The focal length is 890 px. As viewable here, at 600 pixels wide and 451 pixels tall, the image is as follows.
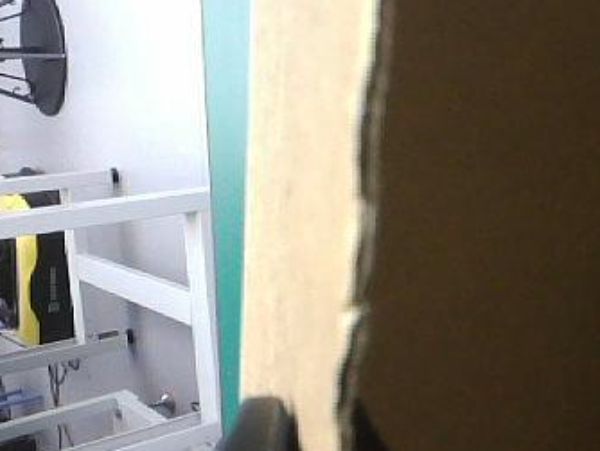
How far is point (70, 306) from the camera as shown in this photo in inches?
134.48

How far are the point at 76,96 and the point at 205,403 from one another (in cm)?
148.0

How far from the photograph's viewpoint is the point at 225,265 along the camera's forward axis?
59.9cm

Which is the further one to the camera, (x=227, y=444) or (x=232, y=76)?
(x=232, y=76)

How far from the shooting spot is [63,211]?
2041 mm

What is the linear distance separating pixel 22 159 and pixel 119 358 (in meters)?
1.20

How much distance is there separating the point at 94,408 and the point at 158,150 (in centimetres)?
95.6

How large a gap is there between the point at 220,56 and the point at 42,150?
3.32m

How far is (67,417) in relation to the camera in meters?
3.12

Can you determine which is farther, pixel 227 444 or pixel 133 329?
pixel 133 329

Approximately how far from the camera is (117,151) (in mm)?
3060

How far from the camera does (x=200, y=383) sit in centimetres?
232.9

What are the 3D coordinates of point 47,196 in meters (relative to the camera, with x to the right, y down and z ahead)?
(-0.924, -0.105, 3.254)

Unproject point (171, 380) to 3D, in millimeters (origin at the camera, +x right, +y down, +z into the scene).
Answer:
(-409, 493, 2825)

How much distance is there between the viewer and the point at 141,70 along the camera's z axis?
9.219ft

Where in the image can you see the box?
[538,200]

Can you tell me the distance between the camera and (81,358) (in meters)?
3.29

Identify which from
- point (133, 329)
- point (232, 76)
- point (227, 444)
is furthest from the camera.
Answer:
point (133, 329)
